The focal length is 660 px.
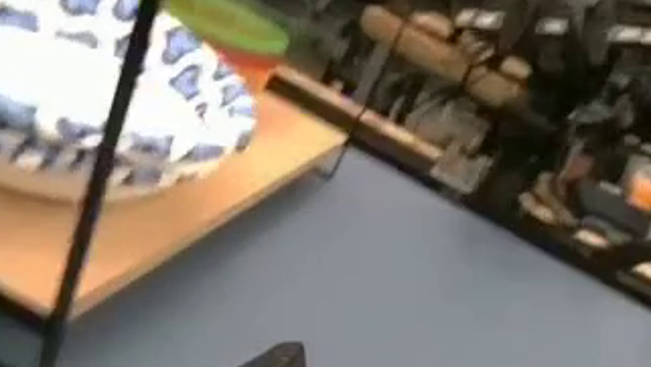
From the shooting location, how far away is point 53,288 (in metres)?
0.290

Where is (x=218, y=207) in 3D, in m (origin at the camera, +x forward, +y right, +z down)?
(0.428, -0.065, 0.016)

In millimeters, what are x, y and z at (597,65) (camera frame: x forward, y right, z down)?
(565, 241, -105)

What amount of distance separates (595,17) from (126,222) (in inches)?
16.75

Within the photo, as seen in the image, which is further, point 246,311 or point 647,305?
point 647,305

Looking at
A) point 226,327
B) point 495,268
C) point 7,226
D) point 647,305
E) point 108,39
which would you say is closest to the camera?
point 7,226

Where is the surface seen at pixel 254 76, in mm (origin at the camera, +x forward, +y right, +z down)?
(524, -50, -80)

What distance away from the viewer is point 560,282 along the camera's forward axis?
70.7 centimetres

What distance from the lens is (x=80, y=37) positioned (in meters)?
0.444

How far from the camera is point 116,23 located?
450 millimetres

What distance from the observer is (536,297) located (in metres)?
0.639

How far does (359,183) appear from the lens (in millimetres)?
717

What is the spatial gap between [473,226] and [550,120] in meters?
0.158

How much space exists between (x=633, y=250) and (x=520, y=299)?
23.8 centimetres

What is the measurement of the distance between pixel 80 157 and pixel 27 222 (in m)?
0.053

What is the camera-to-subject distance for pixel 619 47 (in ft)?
1.840

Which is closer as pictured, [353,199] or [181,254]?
[181,254]

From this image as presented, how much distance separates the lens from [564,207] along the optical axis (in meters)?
0.810

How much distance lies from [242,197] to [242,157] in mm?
69

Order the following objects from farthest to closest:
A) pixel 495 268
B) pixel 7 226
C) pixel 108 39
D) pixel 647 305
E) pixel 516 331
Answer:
pixel 647 305 > pixel 495 268 > pixel 516 331 > pixel 108 39 > pixel 7 226

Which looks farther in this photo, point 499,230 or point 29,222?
point 499,230

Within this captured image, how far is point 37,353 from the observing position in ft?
0.945

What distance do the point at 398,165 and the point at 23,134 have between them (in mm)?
571
